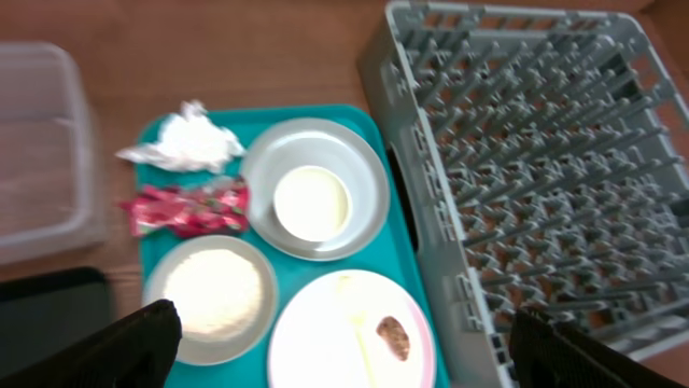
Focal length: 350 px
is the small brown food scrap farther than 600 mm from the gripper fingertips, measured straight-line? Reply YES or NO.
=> NO
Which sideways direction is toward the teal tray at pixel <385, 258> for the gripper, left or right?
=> Right
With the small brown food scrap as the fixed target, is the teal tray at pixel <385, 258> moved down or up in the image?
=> Down
